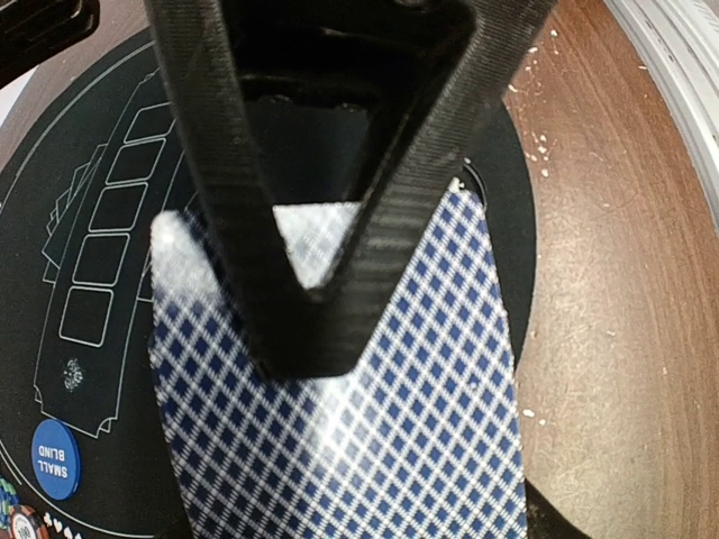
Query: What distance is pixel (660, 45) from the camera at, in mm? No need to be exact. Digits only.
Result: 195
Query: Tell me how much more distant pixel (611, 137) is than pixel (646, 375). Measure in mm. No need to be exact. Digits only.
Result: 41
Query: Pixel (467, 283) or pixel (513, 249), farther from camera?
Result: pixel (513, 249)
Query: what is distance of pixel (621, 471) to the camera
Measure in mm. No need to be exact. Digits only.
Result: 122
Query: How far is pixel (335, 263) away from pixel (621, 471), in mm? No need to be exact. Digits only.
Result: 152
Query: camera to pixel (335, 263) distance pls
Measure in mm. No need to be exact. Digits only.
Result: 60
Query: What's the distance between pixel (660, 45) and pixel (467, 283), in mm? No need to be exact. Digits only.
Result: 308
